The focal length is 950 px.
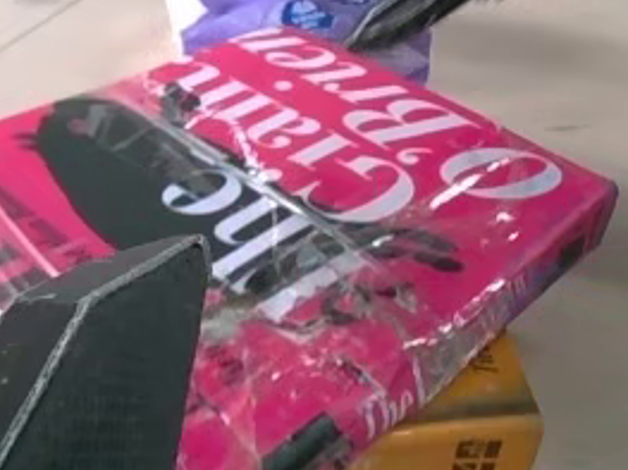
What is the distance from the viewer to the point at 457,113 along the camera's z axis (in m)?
0.321

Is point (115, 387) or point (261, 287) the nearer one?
point (115, 387)

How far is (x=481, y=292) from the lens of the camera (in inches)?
9.67

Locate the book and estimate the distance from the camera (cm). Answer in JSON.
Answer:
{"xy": [44, 194], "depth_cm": 27.3}

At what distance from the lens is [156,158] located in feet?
0.955

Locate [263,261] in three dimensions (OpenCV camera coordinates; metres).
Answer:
(-0.012, 0.007, 0.250)

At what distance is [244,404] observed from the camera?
21.0 cm

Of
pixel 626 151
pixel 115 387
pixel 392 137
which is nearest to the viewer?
pixel 115 387

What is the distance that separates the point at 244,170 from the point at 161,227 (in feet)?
0.122

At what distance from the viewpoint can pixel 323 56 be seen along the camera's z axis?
1.156ft

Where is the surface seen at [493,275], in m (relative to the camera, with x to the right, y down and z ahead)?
(0.048, 0.011, 0.251)

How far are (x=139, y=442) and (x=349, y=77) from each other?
0.269 meters

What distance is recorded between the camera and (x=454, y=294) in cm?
24.3

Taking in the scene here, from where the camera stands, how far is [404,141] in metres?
0.304

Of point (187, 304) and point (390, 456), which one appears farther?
point (390, 456)

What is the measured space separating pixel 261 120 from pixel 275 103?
0.042 ft

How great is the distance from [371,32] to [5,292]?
0.228 metres

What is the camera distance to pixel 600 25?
53.6 centimetres
